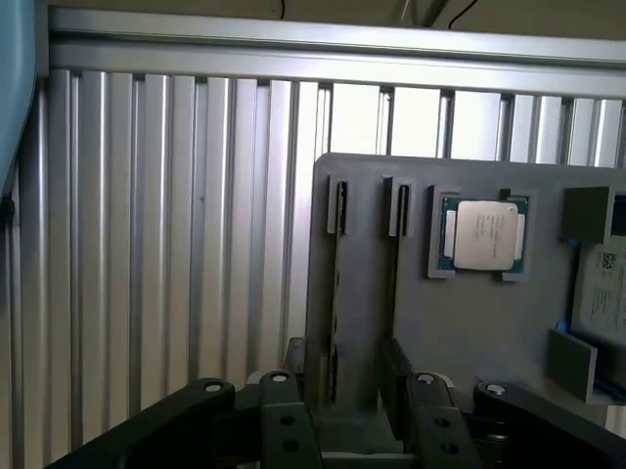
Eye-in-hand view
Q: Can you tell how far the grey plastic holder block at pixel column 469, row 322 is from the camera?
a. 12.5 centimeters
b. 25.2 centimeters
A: b. 25.2 centimeters
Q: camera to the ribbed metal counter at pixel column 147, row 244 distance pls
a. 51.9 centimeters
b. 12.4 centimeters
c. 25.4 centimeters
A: c. 25.4 centimeters
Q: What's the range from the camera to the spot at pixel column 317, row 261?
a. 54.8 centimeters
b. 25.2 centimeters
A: b. 25.2 centimeters
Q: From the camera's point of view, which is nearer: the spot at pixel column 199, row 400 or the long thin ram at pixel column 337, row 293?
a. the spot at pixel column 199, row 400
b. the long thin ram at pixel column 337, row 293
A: a. the spot at pixel column 199, row 400
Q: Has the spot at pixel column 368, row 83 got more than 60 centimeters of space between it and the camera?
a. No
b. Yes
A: a. No
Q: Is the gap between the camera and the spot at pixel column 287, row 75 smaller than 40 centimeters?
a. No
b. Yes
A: b. Yes
